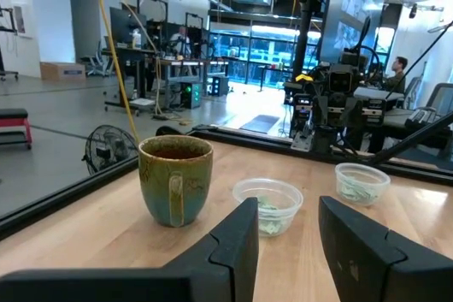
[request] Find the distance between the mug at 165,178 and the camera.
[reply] Approximately 34.4 cm.
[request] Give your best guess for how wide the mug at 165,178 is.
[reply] Somewhere near 9.0 cm.
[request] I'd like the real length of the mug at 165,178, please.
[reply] Maybe 13.7 cm.
